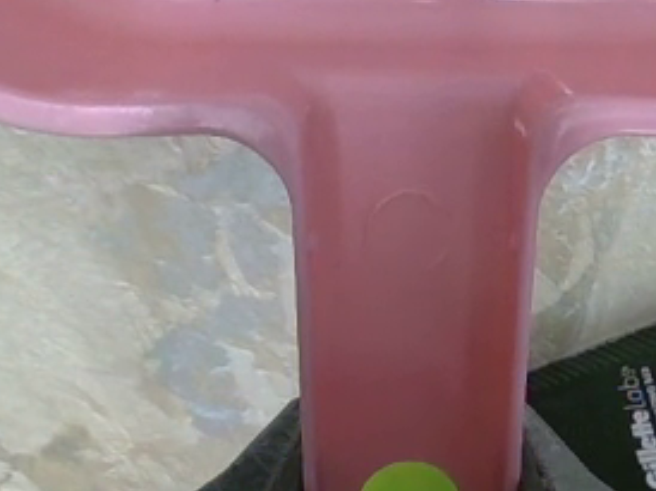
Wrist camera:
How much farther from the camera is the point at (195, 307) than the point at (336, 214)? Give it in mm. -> 94 mm
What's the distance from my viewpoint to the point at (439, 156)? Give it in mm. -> 103 mm
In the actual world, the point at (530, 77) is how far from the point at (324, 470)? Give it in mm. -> 51 mm
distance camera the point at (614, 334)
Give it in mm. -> 203 mm
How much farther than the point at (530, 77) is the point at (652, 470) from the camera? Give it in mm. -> 72 mm
